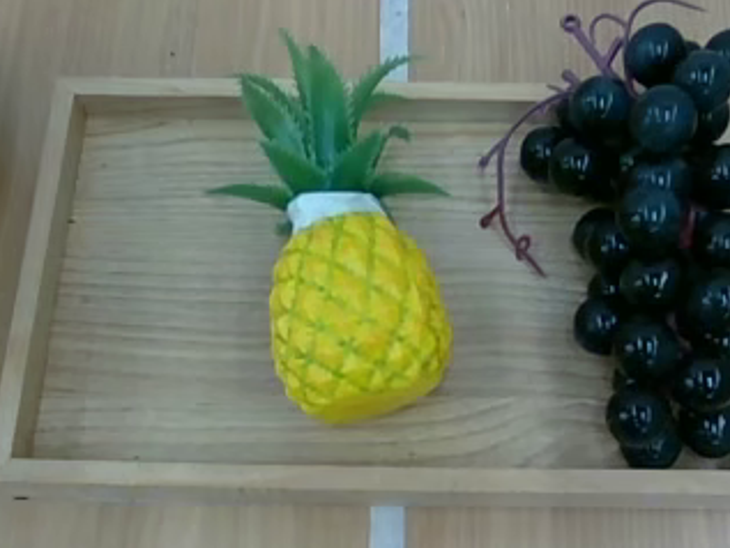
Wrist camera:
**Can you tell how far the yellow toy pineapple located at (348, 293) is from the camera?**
I'd say 0.269 m.

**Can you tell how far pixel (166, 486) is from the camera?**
I'd say 0.292 m.

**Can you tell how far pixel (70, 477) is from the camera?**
I'd say 0.294 m.

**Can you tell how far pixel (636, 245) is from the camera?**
I'd say 0.281 m.

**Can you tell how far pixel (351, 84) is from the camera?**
I'd say 0.383 m.

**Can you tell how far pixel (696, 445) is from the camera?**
I'd say 0.285 m.

